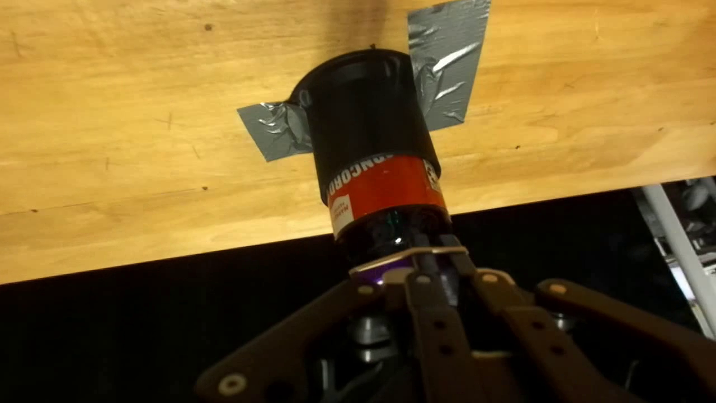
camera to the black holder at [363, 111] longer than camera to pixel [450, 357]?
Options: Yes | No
Yes
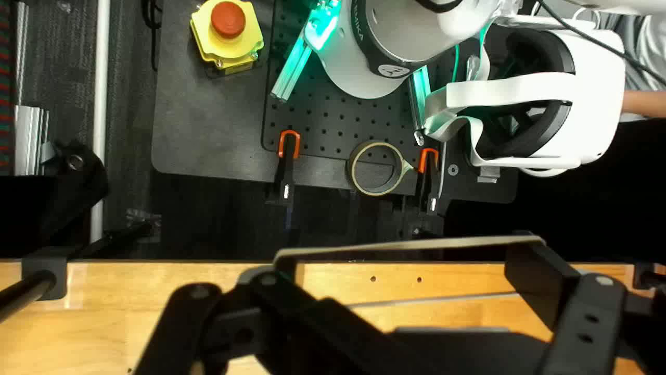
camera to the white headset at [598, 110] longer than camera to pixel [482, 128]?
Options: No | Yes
No
